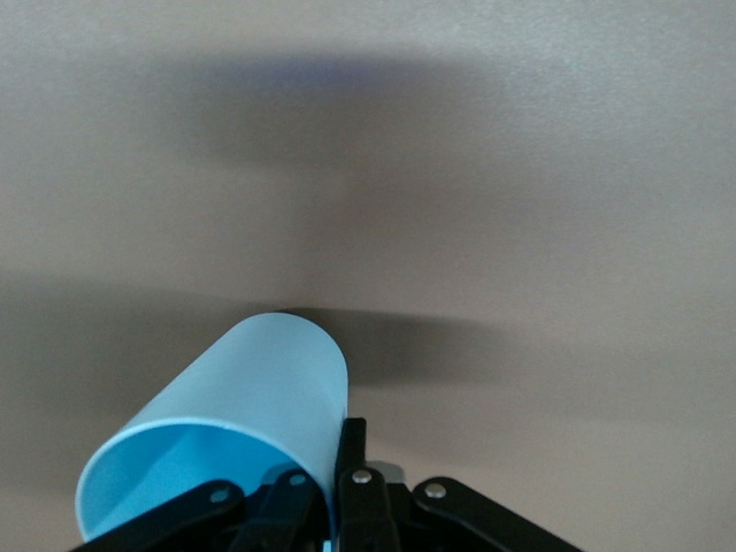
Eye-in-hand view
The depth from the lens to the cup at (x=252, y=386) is 130 millimeters.
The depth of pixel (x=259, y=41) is 146 millimeters.
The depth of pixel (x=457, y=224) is 163 millimeters.
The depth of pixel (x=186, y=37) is 148 millimeters.
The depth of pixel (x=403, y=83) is 147 millimeters.
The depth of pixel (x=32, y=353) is 208 millimeters.
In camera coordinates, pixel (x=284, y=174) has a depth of 163 millimeters.
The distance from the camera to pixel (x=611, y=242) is 160 millimeters.
